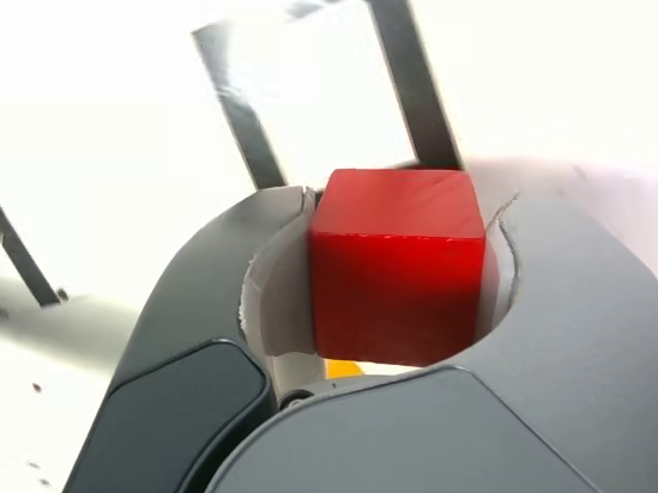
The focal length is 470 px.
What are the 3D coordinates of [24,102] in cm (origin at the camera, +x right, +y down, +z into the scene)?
(-16.7, -7.9, 24.7)

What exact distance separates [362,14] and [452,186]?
0.328 feet

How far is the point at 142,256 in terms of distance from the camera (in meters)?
0.270

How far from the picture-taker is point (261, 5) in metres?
0.196

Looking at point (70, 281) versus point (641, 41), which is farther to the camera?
point (70, 281)

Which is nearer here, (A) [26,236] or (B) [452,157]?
(B) [452,157]

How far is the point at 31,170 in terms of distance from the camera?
265 millimetres

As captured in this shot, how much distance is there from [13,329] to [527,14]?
1.216ft

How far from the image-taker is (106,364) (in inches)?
12.55

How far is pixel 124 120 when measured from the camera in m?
0.236

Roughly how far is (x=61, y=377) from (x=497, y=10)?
0.360 m

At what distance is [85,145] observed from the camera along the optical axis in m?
0.248

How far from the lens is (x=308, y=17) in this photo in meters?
0.194

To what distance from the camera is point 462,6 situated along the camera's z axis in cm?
17.8

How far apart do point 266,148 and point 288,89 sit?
0.100ft

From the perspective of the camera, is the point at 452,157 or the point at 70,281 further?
the point at 70,281

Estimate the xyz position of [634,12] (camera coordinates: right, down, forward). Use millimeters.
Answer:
(109, -83, 166)

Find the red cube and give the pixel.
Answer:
[397, 261]
